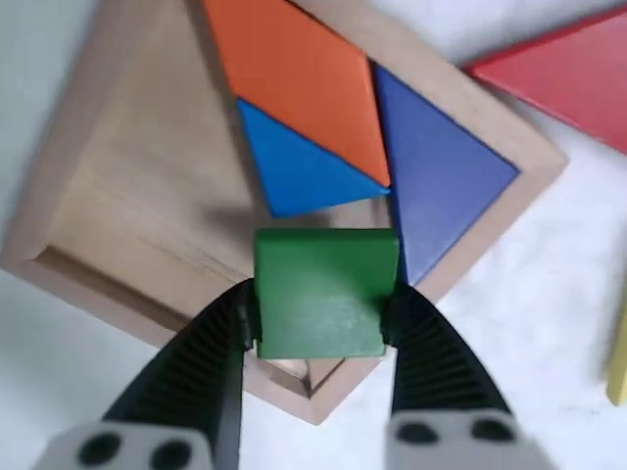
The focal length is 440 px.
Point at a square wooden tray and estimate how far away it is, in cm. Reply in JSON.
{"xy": [73, 230], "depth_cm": 13.9}
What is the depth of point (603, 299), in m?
0.15
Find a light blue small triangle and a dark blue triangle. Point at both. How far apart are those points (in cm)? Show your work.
Light blue small triangle: at (299, 166), depth ≈ 11.9 cm
Dark blue triangle: at (436, 187), depth ≈ 12.2 cm
Difference in the image plane ≈ 3.8 cm
Depth difference = 12.2 - 11.9 = 0.3 cm
Straight-line distance = sqrt(difference in the image plane^2 + depth difference^2) = sqrt(3.8^2 + 0.3^2) = 3.8 cm
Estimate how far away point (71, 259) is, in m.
0.14
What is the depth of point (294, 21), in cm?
10.5
